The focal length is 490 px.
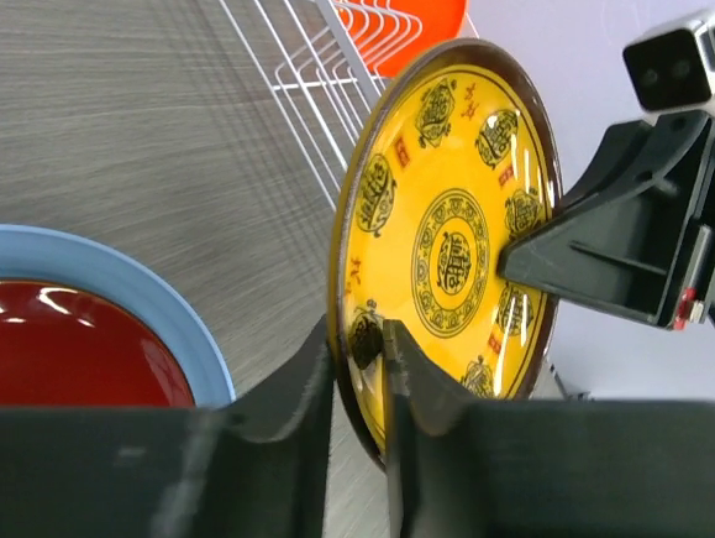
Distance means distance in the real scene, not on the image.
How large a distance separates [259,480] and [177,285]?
27.3 cm

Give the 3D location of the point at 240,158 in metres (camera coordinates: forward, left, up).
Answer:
(0.379, 0.091, 0.085)

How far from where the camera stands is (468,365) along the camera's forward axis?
0.193m

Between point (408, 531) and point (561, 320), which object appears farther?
point (561, 320)

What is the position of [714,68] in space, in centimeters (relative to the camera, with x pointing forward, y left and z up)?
(22.9, -17.4, 9.8)

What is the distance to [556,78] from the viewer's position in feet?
2.158

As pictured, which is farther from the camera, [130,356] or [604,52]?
[604,52]

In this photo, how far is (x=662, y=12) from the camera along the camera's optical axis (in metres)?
0.574

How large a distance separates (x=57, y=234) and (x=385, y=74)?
0.411m

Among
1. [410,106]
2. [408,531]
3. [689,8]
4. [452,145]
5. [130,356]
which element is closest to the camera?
[408,531]

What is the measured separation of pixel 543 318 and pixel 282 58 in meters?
0.368

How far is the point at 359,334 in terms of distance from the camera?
14.1cm

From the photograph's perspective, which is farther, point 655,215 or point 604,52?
point 604,52

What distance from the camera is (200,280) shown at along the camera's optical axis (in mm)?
317

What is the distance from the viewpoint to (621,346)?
0.728m

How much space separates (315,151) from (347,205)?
1.136ft

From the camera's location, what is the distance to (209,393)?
0.268m

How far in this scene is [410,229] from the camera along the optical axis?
0.163 m

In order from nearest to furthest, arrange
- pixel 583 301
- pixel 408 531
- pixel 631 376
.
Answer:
1. pixel 408 531
2. pixel 583 301
3. pixel 631 376

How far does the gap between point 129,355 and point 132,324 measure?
0.051ft

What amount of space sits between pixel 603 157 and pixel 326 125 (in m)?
0.294

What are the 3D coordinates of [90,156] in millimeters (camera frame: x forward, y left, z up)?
(289, 158, 67)

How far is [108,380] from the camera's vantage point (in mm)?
241
